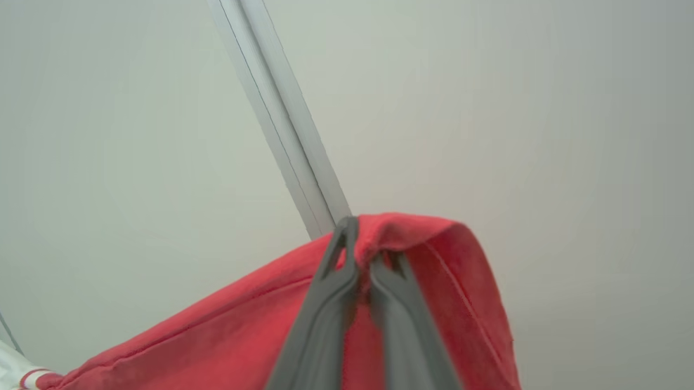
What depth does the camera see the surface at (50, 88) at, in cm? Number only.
57.5

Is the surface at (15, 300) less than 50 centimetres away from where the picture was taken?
No

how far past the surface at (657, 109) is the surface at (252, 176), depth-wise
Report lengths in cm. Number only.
17.7

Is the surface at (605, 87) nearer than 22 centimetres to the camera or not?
No

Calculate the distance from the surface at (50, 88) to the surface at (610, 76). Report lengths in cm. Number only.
76.9

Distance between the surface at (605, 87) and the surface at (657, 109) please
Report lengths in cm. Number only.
4.7

